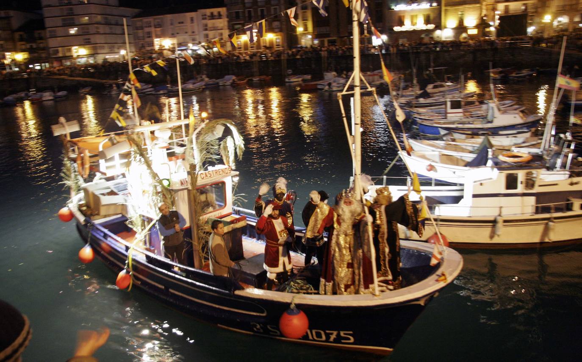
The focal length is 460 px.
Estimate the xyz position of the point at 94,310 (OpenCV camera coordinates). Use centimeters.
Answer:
(-409, 270, 965)

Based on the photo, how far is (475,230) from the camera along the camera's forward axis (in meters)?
11.3

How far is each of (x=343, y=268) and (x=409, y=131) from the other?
21.1 meters

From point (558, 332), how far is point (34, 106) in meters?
60.2

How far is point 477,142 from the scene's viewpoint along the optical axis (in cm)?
1773

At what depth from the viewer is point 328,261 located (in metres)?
6.64

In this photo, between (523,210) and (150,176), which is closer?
(150,176)

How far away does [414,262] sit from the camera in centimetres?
763

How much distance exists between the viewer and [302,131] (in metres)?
29.1

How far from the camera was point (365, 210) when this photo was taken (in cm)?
604

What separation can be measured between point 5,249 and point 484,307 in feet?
41.3

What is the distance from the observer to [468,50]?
59500mm

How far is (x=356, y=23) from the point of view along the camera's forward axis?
6.09 m

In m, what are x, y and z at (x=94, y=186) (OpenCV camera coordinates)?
(-5.00, 0.13, 11.79)

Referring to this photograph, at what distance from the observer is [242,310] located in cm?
750

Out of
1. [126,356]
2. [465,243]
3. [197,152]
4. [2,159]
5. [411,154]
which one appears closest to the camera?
[126,356]

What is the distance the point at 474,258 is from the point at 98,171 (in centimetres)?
975

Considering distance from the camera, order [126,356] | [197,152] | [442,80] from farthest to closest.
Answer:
[442,80] > [197,152] > [126,356]

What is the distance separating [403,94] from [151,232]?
89.8 ft

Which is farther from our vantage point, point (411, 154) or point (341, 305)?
point (411, 154)

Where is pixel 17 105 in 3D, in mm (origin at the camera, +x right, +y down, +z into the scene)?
(-33744, -9279, 57156)

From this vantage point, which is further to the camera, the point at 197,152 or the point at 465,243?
the point at 465,243

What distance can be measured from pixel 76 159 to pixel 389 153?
14.7 metres
